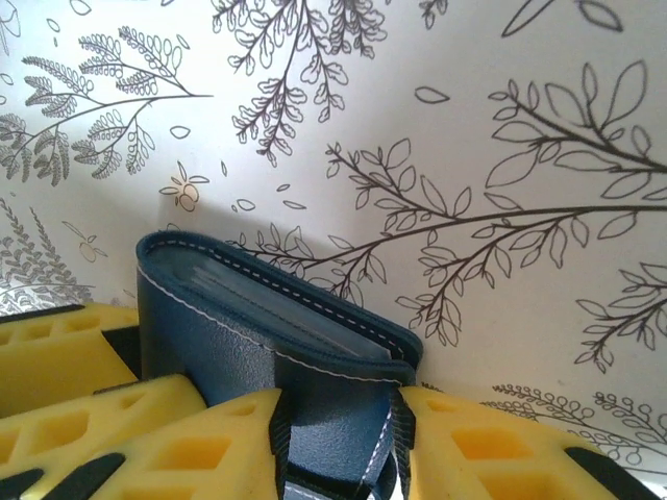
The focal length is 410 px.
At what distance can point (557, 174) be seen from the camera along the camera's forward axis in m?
0.063

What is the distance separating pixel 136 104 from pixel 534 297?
0.328ft

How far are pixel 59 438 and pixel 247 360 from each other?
44mm

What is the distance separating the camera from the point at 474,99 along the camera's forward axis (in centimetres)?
6.4

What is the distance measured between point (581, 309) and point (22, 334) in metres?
0.148

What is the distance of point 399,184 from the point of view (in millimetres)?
76

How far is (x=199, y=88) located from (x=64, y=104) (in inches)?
2.11

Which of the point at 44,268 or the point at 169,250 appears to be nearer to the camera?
the point at 169,250

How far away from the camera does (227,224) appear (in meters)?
0.103

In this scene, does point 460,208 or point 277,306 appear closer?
point 460,208

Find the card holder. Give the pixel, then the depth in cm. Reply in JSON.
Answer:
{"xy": [262, 345], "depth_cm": 9.0}

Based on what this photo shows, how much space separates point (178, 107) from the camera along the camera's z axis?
3.69 inches

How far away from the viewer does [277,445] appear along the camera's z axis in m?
0.085

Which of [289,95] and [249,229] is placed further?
[249,229]

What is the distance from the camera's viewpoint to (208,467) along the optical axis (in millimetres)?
69

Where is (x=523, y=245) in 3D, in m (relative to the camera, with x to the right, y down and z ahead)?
(0.032, -0.001, 0.070)

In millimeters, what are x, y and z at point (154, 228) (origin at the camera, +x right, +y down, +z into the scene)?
(-53, -6, 118)

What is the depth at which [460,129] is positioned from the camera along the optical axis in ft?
0.218
